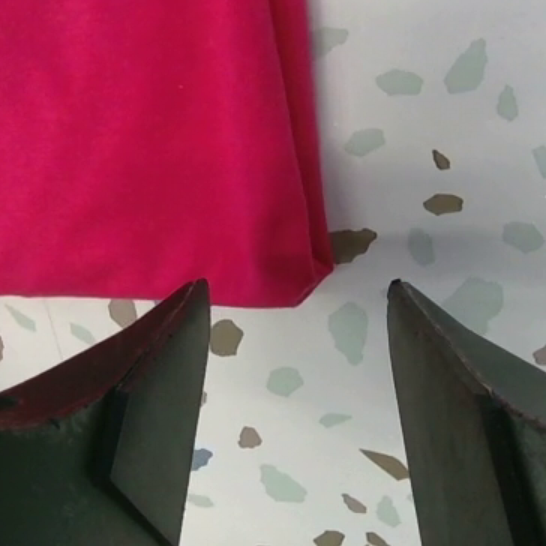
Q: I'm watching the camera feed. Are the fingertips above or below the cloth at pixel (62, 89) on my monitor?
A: below
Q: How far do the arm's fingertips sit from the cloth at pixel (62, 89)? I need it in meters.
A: 0.088 meters
